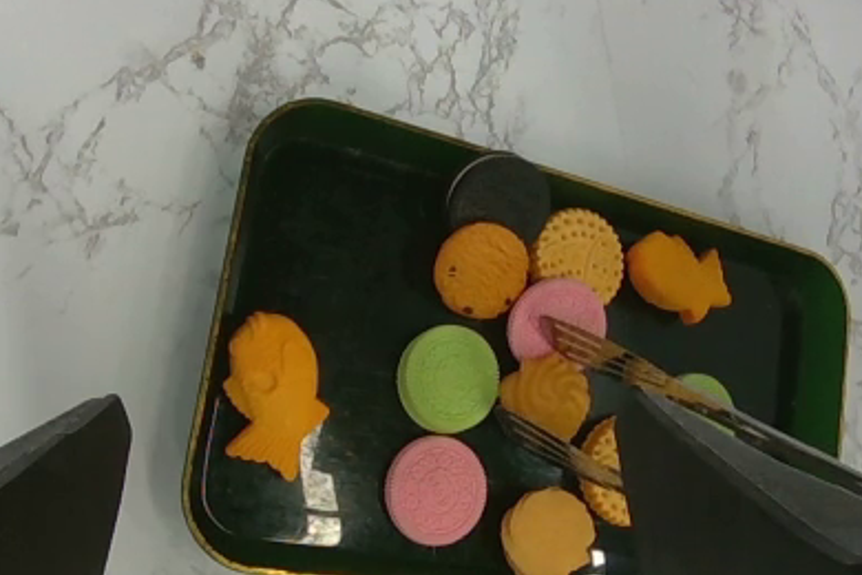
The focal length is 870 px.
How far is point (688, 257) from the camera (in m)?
0.404
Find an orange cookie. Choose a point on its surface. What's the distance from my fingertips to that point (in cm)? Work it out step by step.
Where the fingertips would meet: pixel (367, 417), depth ≈ 14.9 cm
Orange cookie: pixel (480, 270), depth ≈ 36.0 cm
Ahead = object depth - fingertip depth = 36.0 - 14.9 = 21.1 cm
Right of the fingertips ≈ 4.4 cm
Down from the fingertips ≈ -3.4 cm
Straight-line distance = sqrt(ahead^2 + right^2 + down^2) = sqrt(21.1^2 + 4.4^2 + (-3.4)^2) = 21.8 cm
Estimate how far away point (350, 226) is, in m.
0.360
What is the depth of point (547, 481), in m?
0.383
